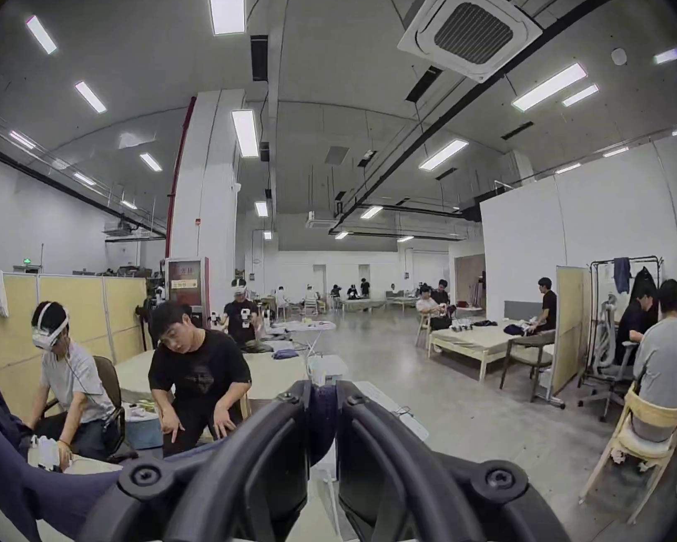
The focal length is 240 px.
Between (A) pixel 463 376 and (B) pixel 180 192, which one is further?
(B) pixel 180 192

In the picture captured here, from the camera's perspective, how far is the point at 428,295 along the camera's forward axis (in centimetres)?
435.1

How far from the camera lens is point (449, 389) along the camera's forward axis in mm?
2380

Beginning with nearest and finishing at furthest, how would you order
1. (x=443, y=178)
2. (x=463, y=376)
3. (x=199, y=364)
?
(x=199, y=364) → (x=463, y=376) → (x=443, y=178)

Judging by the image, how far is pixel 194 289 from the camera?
3.132 m

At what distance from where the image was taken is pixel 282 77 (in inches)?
138.81

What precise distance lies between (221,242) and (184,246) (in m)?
0.637

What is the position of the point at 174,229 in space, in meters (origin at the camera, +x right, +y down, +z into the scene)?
(-2.684, -0.728, 3.261)

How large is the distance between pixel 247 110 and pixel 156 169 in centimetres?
583.9

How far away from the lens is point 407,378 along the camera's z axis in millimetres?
2870

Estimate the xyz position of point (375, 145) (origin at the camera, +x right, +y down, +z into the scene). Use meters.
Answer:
(1.118, -3.706, 6.360)

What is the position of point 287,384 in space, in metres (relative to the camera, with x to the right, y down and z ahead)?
(-0.390, 0.886, 1.684)

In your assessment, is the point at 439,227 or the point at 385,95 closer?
the point at 385,95

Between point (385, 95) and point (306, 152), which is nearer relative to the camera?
point (385, 95)

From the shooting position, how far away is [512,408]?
1.671 meters

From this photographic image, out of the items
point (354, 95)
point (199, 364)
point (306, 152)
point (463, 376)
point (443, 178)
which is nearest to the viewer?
point (199, 364)

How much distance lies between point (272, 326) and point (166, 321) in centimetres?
304.1

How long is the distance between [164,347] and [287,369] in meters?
1.238

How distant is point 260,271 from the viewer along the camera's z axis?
861.4 cm

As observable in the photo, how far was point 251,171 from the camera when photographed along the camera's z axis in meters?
7.237

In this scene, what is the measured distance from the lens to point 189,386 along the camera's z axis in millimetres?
1019

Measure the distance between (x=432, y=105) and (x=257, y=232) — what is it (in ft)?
23.728

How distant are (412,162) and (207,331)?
758.1 centimetres
